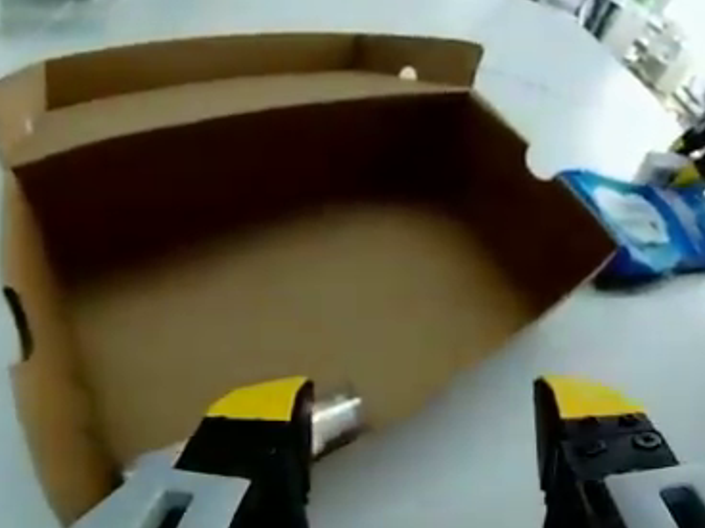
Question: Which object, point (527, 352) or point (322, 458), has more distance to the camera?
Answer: point (527, 352)

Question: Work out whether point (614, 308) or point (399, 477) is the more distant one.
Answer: point (614, 308)

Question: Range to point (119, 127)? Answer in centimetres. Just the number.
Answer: 16.8

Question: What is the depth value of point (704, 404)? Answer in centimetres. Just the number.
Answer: 25.1

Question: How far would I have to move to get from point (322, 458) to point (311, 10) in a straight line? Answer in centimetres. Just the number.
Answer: 50.7

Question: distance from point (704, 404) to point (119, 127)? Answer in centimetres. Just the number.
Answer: 47.9

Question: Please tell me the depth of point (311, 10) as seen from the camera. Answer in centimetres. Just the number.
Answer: 46.0

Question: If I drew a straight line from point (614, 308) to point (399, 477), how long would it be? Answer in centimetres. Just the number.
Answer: 23.3

